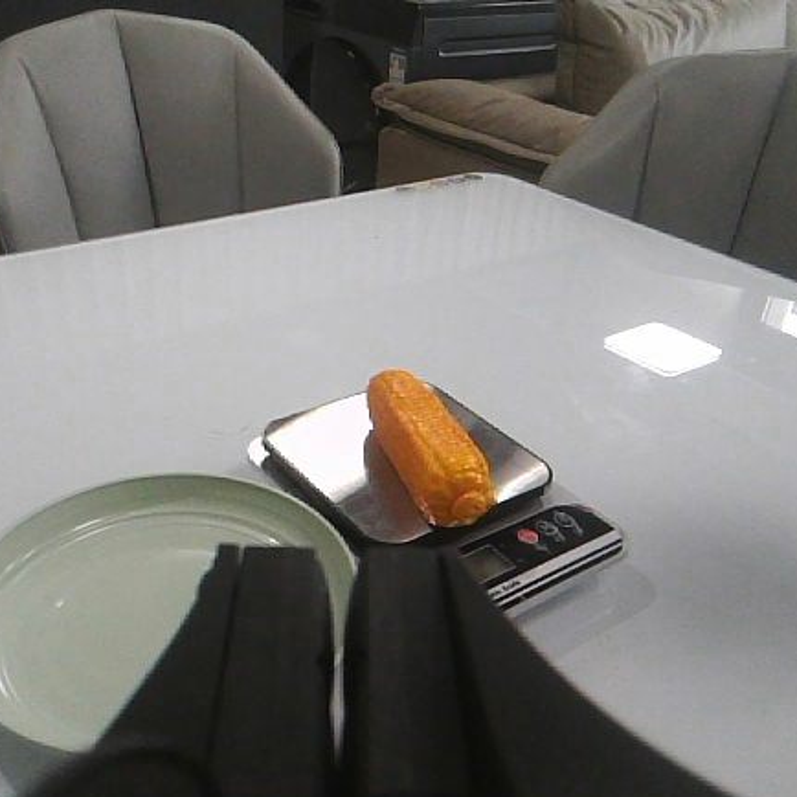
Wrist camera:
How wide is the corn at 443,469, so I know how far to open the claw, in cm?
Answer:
4.3
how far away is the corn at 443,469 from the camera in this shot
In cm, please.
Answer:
47.2
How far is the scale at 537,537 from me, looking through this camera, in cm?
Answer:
50.7
